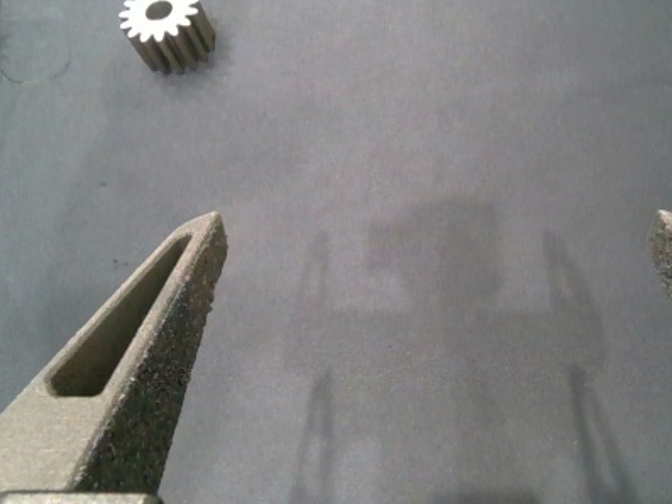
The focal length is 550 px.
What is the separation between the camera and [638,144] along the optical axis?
0.25m

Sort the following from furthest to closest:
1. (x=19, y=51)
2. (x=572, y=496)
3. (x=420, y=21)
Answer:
1. (x=19, y=51)
2. (x=420, y=21)
3. (x=572, y=496)

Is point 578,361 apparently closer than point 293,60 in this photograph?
Yes

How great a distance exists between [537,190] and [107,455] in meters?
0.22

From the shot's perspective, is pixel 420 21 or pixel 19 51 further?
pixel 19 51

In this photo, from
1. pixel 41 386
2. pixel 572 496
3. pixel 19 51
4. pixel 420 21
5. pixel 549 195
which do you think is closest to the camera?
pixel 41 386

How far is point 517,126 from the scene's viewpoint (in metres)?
0.26

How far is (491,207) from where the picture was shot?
248 mm

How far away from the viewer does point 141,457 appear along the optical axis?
0.09 meters

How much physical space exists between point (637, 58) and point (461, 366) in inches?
7.22

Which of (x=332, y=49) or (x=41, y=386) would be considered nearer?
(x=41, y=386)

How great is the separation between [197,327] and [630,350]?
7.11 inches

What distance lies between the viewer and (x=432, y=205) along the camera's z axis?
25.3 centimetres

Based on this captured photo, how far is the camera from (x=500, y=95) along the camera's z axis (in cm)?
27.1

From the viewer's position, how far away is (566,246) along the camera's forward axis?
235mm

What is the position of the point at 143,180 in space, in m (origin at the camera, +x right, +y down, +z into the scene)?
(-0.096, -0.036, 0.286)

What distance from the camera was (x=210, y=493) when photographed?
8.70 inches

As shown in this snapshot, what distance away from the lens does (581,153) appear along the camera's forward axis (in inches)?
9.87

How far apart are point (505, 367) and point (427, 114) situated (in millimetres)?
131

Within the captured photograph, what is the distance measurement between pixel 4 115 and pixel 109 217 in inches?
3.90

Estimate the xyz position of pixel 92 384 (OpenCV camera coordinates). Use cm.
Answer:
(-3.8, 2.1, 8.9)

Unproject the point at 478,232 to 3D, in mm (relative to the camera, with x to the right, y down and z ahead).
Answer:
(65, -9, 244)

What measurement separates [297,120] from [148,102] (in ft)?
0.28
